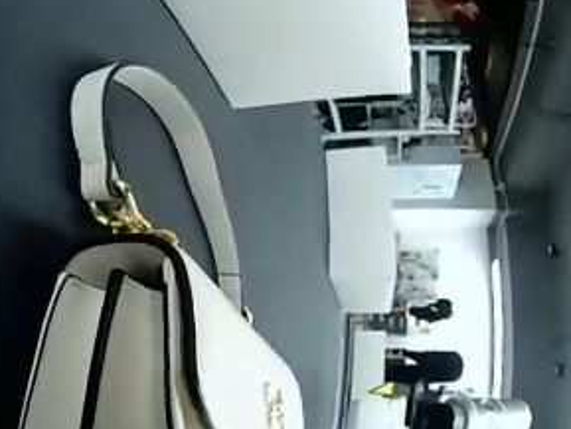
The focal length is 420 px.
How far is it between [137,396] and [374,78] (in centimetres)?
26.5

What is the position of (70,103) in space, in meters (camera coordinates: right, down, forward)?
(-0.084, -0.049, 0.152)

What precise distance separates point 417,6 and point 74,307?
3533 mm

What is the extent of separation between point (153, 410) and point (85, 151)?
0.331ft

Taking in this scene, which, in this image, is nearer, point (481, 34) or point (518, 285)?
point (481, 34)

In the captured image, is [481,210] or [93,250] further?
[481,210]

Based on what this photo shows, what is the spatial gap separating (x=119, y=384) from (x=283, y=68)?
246 mm

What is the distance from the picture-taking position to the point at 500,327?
15.770ft

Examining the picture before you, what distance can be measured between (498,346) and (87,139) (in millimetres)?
5682

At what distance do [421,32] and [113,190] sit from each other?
3.332m

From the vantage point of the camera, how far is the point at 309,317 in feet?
2.119

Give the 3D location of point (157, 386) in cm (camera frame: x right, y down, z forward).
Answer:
(-3.7, 5.0, 11.0)

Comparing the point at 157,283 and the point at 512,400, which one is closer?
the point at 157,283

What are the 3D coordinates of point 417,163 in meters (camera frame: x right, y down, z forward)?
(1.575, -0.646, 4.768)

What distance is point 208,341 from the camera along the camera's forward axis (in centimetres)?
12.1

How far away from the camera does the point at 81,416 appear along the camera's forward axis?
0.334ft

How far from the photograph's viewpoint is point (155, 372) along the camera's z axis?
0.370 ft

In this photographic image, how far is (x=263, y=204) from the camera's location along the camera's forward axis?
423mm

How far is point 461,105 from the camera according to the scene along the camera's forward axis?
3879 millimetres

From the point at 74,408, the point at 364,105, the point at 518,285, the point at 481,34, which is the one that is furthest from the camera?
the point at 518,285

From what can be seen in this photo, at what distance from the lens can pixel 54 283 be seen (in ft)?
0.413

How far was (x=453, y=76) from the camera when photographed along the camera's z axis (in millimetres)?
3350

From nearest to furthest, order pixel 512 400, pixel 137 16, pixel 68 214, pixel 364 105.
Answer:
pixel 68 214, pixel 137 16, pixel 512 400, pixel 364 105
